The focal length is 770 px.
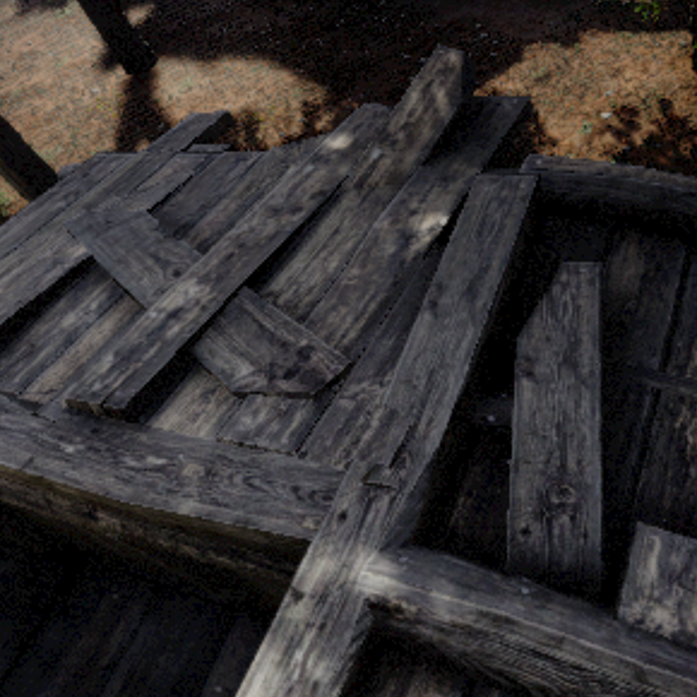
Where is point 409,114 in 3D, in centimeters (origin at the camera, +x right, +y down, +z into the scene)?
(43, -168, 532)

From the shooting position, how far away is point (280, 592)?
556 centimetres

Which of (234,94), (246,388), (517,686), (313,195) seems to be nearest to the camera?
(517,686)

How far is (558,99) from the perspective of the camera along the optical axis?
32.4ft

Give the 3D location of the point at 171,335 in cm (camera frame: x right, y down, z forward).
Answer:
(-94, -11, 455)

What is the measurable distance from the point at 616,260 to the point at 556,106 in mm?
6765

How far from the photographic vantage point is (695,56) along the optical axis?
29.8ft

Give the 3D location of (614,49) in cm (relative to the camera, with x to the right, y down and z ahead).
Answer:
(376, -428, 1005)

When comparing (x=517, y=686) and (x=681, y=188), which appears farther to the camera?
(x=681, y=188)

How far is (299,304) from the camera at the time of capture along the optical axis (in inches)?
179

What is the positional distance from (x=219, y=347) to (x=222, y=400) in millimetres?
366

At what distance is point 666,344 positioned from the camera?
11.5 feet

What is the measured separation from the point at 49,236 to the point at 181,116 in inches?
288

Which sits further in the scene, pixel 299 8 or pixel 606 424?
pixel 299 8

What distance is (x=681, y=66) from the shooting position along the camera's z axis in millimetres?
9368

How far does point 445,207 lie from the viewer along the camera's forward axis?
469 centimetres

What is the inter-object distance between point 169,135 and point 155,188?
1096 millimetres

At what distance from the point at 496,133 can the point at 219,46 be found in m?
10.3

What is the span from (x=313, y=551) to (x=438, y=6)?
1133cm

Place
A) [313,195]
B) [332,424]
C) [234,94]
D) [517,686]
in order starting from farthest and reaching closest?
[234,94] > [313,195] > [332,424] > [517,686]

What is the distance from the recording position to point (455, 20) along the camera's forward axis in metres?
11.9

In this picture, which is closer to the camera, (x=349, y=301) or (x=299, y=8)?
(x=349, y=301)

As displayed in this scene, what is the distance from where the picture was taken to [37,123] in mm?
14460
